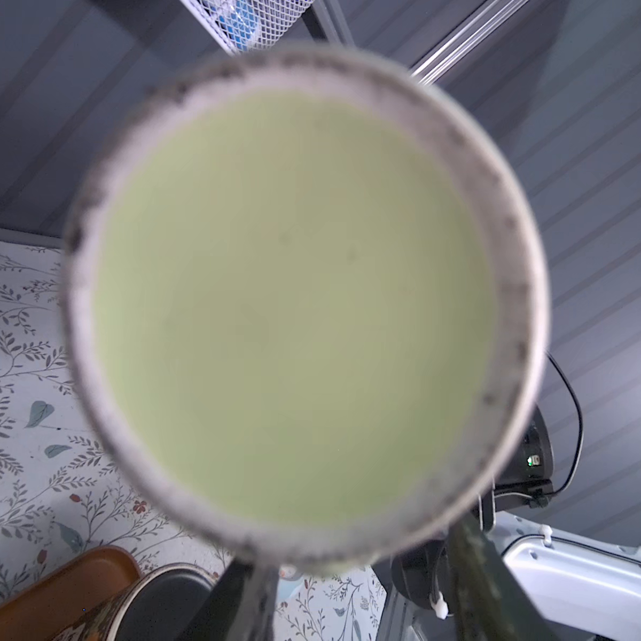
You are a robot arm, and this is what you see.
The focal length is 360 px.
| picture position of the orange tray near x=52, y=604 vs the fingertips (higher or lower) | Lower |
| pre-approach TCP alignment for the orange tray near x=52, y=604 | Left: 0.249 m, down: 0.231 m |
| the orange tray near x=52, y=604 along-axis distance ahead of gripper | 0.104 m |
